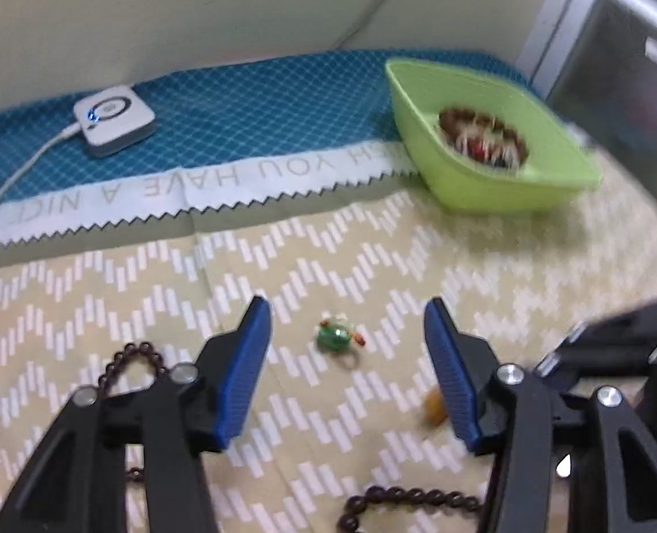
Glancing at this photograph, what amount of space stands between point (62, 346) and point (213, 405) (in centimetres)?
12.6

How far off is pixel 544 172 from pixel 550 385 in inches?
9.29

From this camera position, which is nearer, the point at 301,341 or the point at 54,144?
the point at 301,341

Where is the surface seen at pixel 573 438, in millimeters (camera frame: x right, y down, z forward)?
(59, 45, 64)

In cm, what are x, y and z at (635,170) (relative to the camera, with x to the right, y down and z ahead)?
(52.7, -14.6, 41.7)

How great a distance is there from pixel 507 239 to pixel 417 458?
168 mm

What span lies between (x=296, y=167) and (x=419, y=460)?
0.199m

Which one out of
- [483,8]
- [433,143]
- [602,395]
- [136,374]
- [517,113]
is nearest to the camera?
[602,395]

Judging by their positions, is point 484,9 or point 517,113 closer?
point 517,113

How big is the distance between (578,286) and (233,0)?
1.280 feet

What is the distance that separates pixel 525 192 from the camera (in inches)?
8.32

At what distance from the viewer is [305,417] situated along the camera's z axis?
14.9cm

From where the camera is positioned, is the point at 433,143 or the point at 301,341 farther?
the point at 433,143

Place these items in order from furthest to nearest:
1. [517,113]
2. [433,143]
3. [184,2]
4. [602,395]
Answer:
1. [517,113]
2. [184,2]
3. [433,143]
4. [602,395]

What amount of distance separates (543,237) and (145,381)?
0.938 ft

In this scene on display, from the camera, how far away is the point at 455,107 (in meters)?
0.315

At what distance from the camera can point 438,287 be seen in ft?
0.661

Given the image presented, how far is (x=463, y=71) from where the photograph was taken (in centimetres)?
29.8

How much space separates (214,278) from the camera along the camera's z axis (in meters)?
0.181

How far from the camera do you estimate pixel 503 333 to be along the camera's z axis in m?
0.189

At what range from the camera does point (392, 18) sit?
0.345m

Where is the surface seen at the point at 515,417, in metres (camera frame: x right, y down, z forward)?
(0.041, 0.036, 0.067)

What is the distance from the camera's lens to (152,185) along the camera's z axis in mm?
210
